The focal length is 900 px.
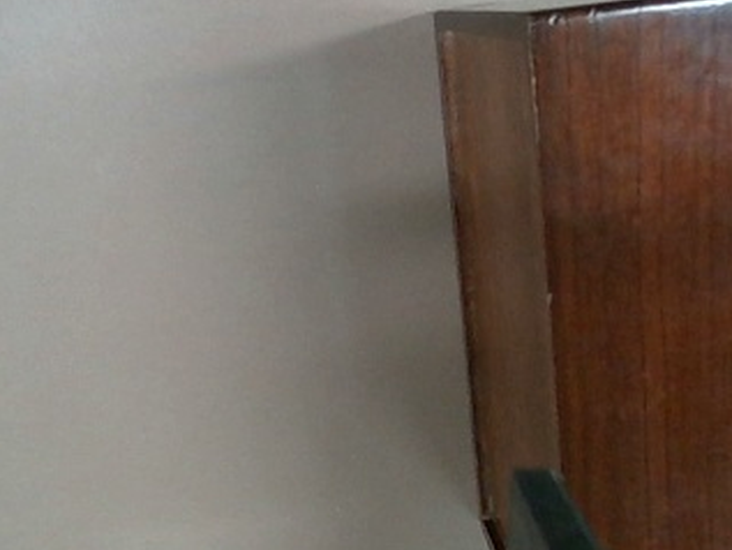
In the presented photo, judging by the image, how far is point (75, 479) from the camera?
0.597 metres

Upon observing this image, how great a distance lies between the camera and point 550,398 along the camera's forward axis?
38.9cm

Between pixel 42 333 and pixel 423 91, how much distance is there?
0.287m

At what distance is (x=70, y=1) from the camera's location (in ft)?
1.678

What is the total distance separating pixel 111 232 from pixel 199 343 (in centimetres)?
9.1

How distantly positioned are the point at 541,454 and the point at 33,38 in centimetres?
36.9

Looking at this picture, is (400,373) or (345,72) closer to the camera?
(345,72)

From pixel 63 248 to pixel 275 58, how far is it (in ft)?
0.587

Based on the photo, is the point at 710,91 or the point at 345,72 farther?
the point at 345,72

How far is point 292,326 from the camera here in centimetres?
58.2

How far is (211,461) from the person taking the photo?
0.602m

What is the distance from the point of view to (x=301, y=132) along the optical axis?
0.547 m

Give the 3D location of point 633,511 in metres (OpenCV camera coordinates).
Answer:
(0.112, 0.099, 0.399)

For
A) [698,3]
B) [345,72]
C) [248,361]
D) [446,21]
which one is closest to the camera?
[698,3]

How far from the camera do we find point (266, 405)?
1.952 ft

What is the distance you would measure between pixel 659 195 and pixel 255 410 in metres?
0.323

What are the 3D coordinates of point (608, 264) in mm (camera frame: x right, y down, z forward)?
(96, -5, 368)

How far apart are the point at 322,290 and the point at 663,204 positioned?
26.2 cm

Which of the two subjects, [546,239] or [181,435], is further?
[181,435]

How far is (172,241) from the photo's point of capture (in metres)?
0.559

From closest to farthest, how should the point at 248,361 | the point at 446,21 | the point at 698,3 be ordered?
1. the point at 698,3
2. the point at 446,21
3. the point at 248,361

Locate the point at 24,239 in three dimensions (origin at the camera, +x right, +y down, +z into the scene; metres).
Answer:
(-0.215, -0.022, 0.549)

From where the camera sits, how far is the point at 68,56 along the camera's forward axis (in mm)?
520
